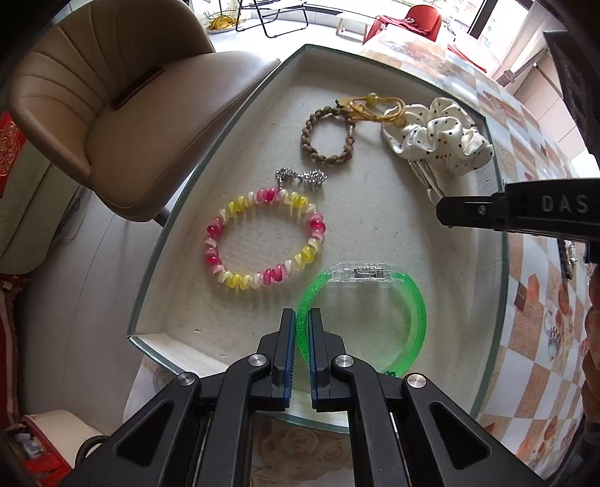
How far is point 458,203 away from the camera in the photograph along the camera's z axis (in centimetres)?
11.5

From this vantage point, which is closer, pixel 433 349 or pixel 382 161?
pixel 433 349

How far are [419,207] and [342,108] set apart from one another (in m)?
0.107

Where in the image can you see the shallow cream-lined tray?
(233, 123)

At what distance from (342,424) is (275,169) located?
6.41 inches

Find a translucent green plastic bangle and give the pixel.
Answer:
(413, 311)

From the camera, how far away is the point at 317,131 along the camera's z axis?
0.544 ft

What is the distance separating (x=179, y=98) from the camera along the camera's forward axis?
33.6cm

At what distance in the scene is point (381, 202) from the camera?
0.152 metres

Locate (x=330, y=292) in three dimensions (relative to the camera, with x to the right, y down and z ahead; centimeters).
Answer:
(1.6, 2.1, 13.5)

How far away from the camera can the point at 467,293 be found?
141 millimetres

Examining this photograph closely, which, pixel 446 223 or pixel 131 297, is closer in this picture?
pixel 446 223

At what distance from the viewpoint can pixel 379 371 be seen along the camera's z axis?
12.5 cm

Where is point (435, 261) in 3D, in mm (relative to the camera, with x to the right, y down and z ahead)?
(93, 4, 144)

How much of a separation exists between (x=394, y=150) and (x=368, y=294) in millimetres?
112

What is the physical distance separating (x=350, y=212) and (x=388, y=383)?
107 mm

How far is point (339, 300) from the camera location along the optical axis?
134mm

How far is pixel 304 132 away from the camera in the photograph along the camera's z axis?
15.8 centimetres
